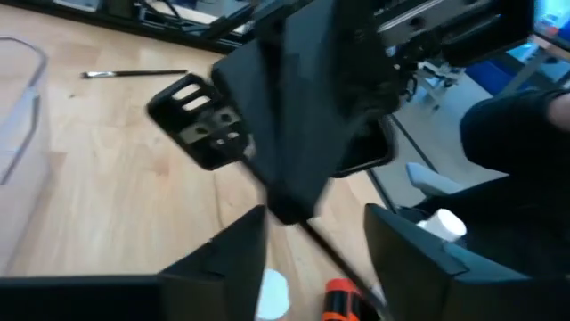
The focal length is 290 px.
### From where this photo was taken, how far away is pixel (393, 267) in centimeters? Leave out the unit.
8.3

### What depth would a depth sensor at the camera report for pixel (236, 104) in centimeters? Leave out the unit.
11.1

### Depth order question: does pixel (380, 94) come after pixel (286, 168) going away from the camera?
yes

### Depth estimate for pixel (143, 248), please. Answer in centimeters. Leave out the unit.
24.2

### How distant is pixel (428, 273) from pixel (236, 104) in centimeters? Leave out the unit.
8.4

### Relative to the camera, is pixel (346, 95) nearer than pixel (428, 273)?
no

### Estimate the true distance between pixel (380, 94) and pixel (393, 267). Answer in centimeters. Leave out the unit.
7.4

